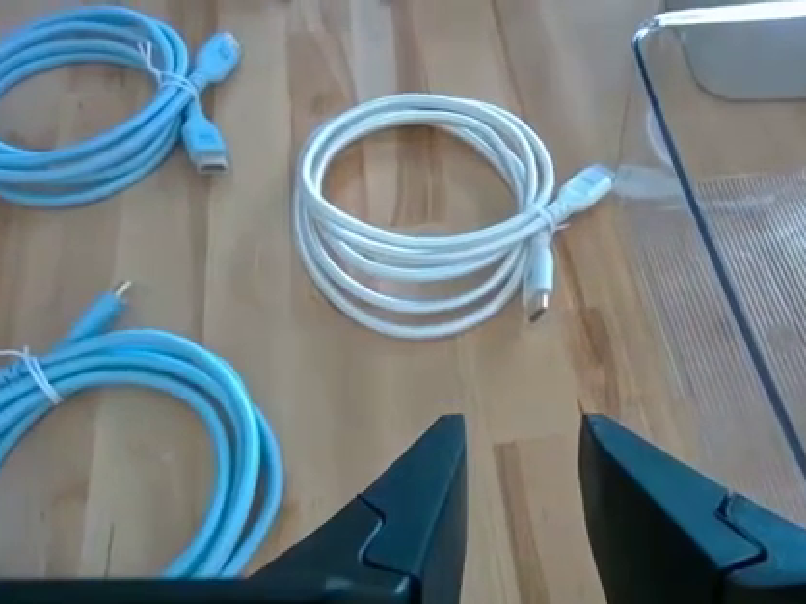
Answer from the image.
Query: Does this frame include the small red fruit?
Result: nope
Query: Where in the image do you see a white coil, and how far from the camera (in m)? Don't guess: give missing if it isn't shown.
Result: (x=423, y=211), 0.346 meters
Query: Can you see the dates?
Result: nope
